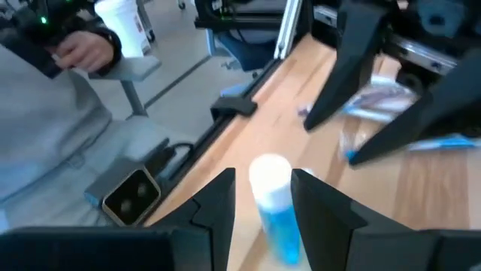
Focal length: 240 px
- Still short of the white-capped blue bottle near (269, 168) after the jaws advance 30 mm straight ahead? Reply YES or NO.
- NO
